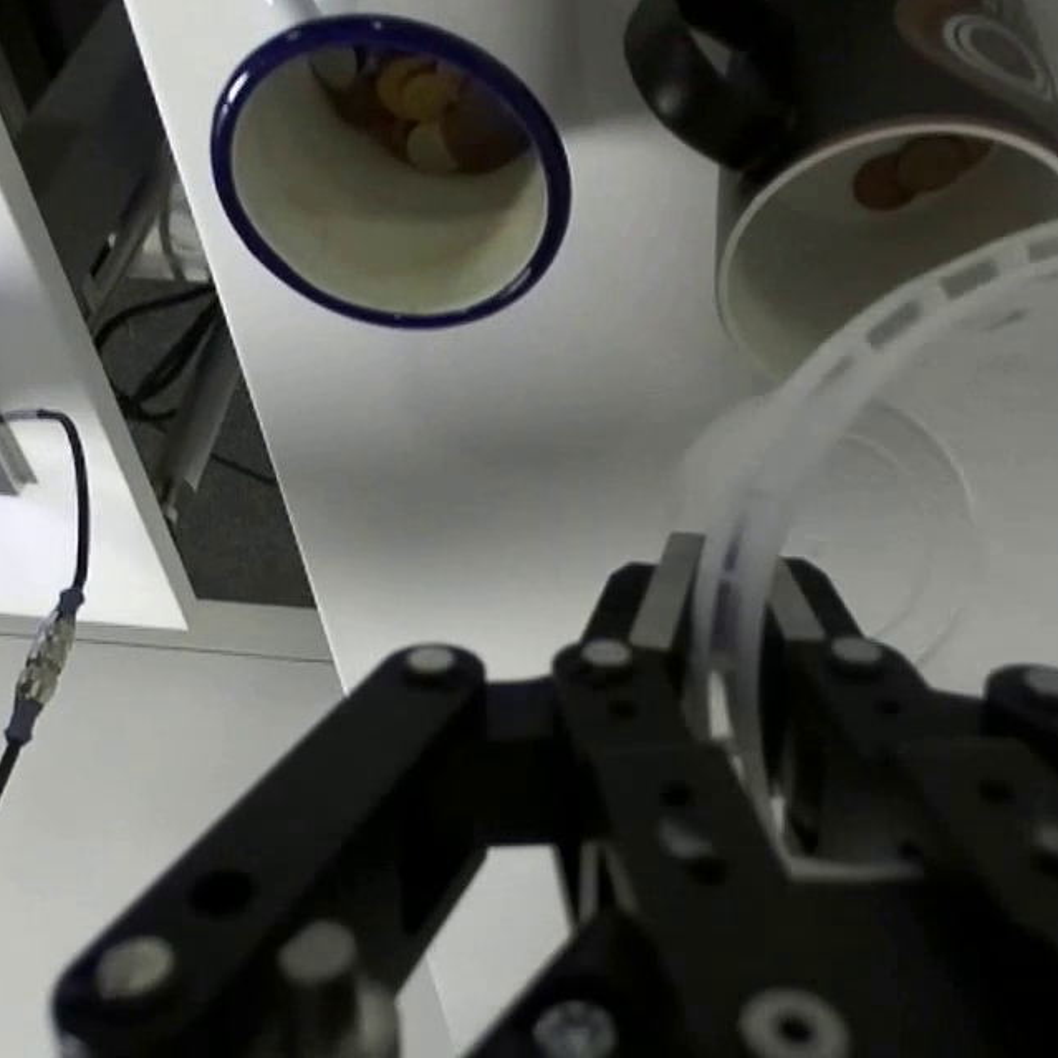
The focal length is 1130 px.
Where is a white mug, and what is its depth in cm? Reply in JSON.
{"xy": [393, 182], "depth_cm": 35.6}
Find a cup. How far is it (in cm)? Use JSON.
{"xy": [878, 116], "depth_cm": 25.2}
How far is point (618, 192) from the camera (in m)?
0.382
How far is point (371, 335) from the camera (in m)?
0.446
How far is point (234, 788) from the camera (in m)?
2.095
